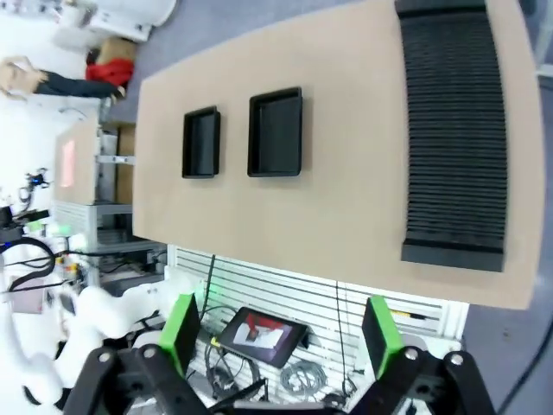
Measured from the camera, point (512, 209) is 0.404 m away.
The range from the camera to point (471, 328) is 1.161 m.
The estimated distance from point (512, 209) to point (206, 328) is 0.993 m.
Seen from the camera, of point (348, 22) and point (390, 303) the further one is point (390, 303).
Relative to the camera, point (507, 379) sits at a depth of 1.021 m.
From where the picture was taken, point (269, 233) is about 0.709 m away.
